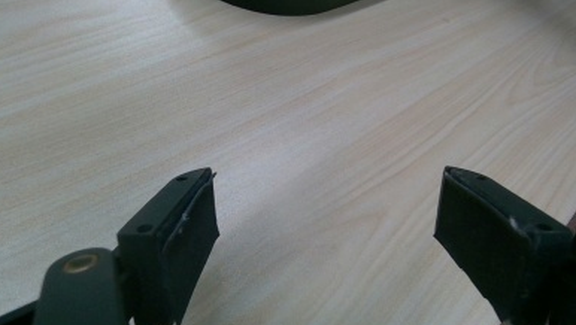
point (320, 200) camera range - 15.1 centimeters.
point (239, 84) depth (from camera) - 17.3 centimeters.
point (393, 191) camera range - 16.3 centimeters.
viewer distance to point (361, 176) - 16.3 centimeters.
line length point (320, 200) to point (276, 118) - 4.8 centimeters.
